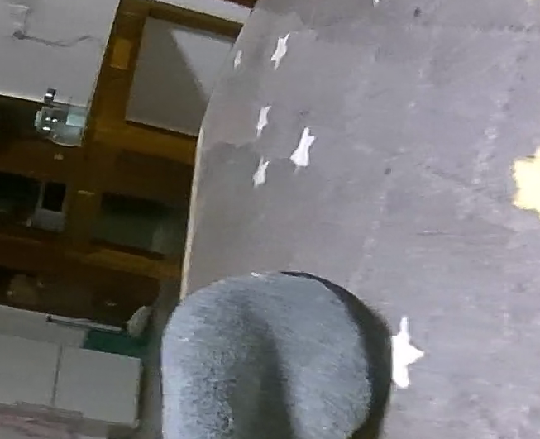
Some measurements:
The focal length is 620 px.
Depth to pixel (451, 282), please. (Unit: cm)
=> 17.6
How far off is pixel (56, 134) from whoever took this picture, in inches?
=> 94.4
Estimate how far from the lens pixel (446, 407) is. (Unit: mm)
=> 161
